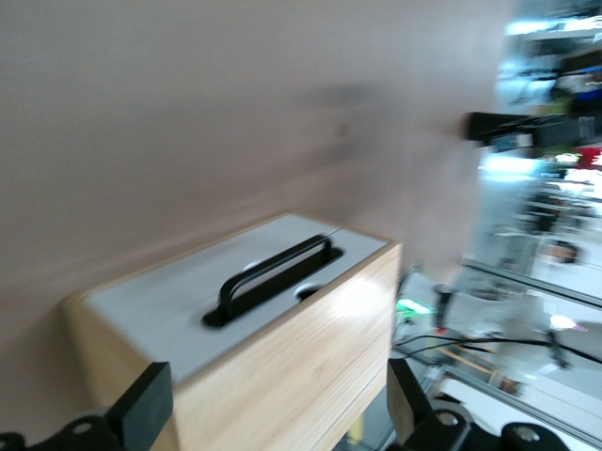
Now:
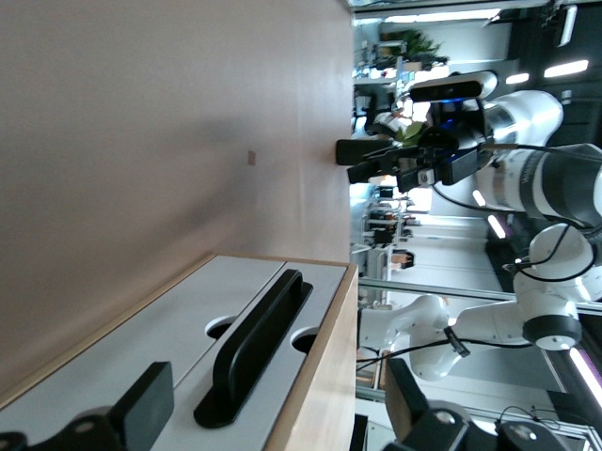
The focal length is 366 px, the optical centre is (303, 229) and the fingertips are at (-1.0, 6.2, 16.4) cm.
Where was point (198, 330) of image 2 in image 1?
[240, 268]
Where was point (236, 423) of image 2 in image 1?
[224, 330]
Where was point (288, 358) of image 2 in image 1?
[285, 300]
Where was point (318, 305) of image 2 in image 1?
[337, 269]
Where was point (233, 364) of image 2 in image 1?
[238, 293]
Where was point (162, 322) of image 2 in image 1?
[221, 257]
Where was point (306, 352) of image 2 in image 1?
[300, 300]
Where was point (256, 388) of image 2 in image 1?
[249, 313]
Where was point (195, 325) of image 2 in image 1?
[240, 264]
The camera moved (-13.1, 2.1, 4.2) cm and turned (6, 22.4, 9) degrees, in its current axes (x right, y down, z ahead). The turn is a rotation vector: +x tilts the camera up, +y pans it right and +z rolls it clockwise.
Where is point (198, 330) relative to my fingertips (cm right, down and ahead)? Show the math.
Same point in image 1: (240, 268)
Lens distortion: small
Corrected for the turn = (240, 268) rotated by (-6, -22.4, -9) degrees = (82, 341)
Shift in x = 82 - 198 = -116 px
Pixels from centre = 82 - 303 = -221 px
Depth = (focal length × move right - pixels from centre × move ahead) / shift = (366 × (-13.1) - (-221) × 4.2) / (-116) = (-4794.6 - (-928.2)) / (-116) = -3866.4 / (-116) = 33.3 cm
Right of the camera = (x - centre x) × depth / focal length = (198 - 303) × 33.3 / 366 = -9.6 cm
Down from the camera = (y - centre y) × depth / focal length = (330 - 229) × 33.3 / 366 = 9.2 cm
From the fingertips = (right, down, depth) - fingertips = (-9.6, 9.2, 33.3) - (-1.0, 6.2, 16.4) = (-8.6, 3.0, 16.9) cm
Between the fingers? no
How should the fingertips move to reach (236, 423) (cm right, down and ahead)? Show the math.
Same point in image 1: (224, 330)
Lens distortion: small
Corrected for the turn = (224, 330) rotated by (-6, -22.4, -9) degrees = (70, 422)
Shift in x = 70 - 236 = -166 px
Pixels from centre = 70 - 303 = -233 px
Depth = (focal length × move right - pixels from centre × move ahead) / shift = (366 × (-13.1) - (-233) × 4.2) / (-166) = (-4794.6 - (-978.6)) / (-166) = -3816 / (-166) = 23.0 cm
Right of the camera = (x - centre x) × depth / focal length = (236 - 303) × 23.0 / 366 = -4.2 cm
Down from the camera = (y - centre y) × depth / focal length = (423 - 229) × 23.0 / 366 = 12.2 cm
From the fingertips = (right, down, depth) - fingertips = (-4.2, 12.2, 23.0) - (-1.0, 6.2, 16.4) = (-3.2, 6.0, 6.6) cm
Between the fingers? no
